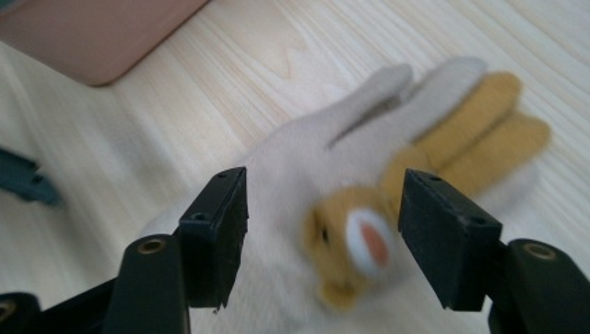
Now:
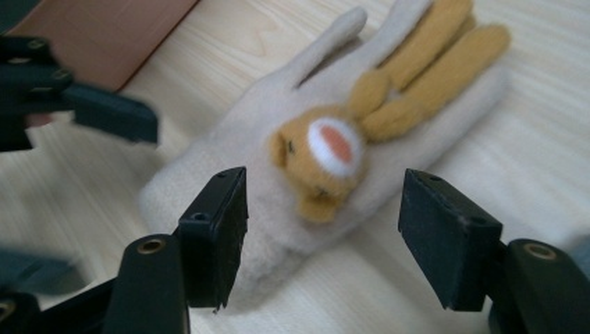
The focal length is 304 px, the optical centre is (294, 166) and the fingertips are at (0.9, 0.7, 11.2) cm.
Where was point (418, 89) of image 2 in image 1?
[452, 172]
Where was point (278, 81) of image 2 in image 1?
[311, 135]
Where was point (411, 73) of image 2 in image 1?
[448, 155]
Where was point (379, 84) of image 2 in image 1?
[416, 163]
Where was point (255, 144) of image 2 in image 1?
[281, 208]
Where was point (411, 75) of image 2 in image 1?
[448, 157]
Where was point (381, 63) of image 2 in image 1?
[420, 137]
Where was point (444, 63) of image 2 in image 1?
[481, 151]
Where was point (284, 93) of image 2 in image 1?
[316, 152]
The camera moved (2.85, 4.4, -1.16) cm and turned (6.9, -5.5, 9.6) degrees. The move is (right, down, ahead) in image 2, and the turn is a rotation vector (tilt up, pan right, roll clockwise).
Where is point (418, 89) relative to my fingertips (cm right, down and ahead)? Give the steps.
Match in image 1: (452, 172)
Lens distortion: small
Corrected for the turn = (452, 172) rotated by (-6.9, 5.5, -9.6) degrees = (494, 179)
Parallax in y = 179 − 89 = 90 px
Pixels from centre = 179 − 166 = 13 px
Depth = (focal length × move down − pixels from centre × move ahead) ÷ parallax = (304 × 4.4 − 13 × (-1.16)) ÷ 90 = (1337.6 − (-15.08)) ÷ 90 = 1352.68 ÷ 90 = 15.0 cm
Right of the camera = (x − centre x) × depth ÷ focal length = (418 − 294) × 15.0 ÷ 304 = 6.1 cm
Down from the camera = (y − centre y) × depth ÷ focal length = (89 − 166) × 15.0 ÷ 304 = -3.8 cm
From the fingertips = (right, down, depth) − fingertips = (6.1, -3.8, 15.0) − (0.9, 0.7, 11.2) = (5.2, -4.5, 3.8) cm
Between the fingers? no
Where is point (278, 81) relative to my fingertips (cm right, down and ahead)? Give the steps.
Match in image 1: (311, 135)
Lens distortion: small
Corrected for the turn = (311, 135) rotated by (-6.9, 5.5, -9.6) degrees = (338, 167)
Parallax in y = 167 − 81 = 86 px
Pixels from centre = 167 − 166 = 1 px
Depth = (focal length × move down − pixels from centre × move ahead) ÷ parallax = (304 × 4.4 − 1 × (-1.16)) ÷ 86 = (1337.6 − (-1.16)) ÷ 86 = 1338.76 ÷ 86 = 15.6 cm
Right of the camera = (x − centre x) × depth ÷ focal length = (278 − 294) × 15.6 ÷ 304 = -0.8 cm
Down from the camera = (y − centre y) × depth ÷ focal length = (81 − 166) × 15.6 ÷ 304 = -4.4 cm
From the fingertips = (right, down, depth) − fingertips = (-0.8, -4.4, 15.6) − (0.9, 0.7, 11.2) = (-1.7, -5.1, 4.4) cm
Between the fingers? no
